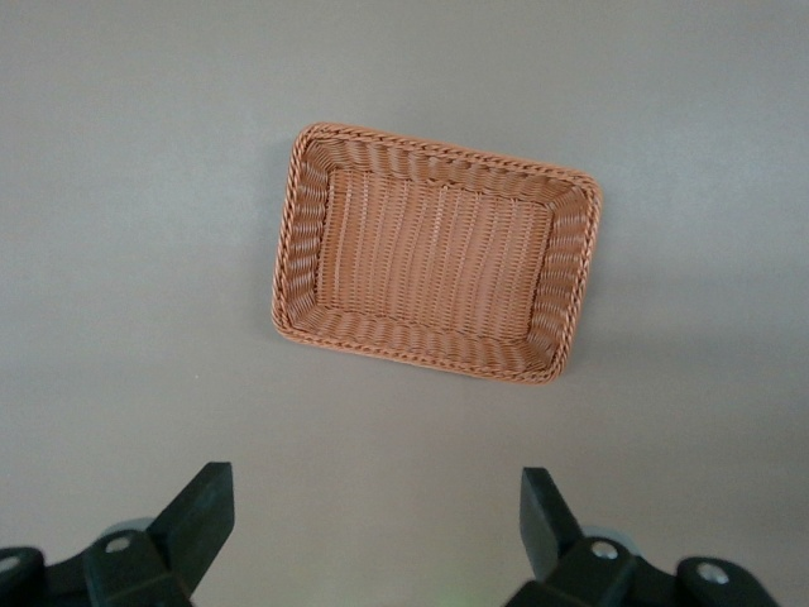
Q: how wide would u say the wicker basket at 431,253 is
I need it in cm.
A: 34.4 cm
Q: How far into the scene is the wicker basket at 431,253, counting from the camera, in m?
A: 0.605 m
